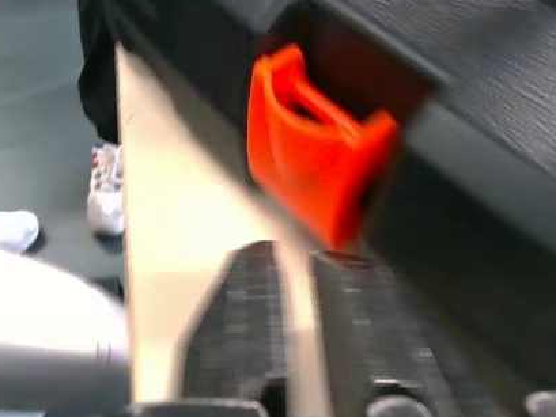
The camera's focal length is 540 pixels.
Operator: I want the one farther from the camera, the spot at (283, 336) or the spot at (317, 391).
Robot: spot at (317, 391)
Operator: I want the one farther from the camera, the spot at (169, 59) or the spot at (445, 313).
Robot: spot at (169, 59)
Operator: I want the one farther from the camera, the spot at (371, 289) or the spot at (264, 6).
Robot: spot at (264, 6)
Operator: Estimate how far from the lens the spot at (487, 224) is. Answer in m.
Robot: 0.092
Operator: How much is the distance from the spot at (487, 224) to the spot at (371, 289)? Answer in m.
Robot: 0.024
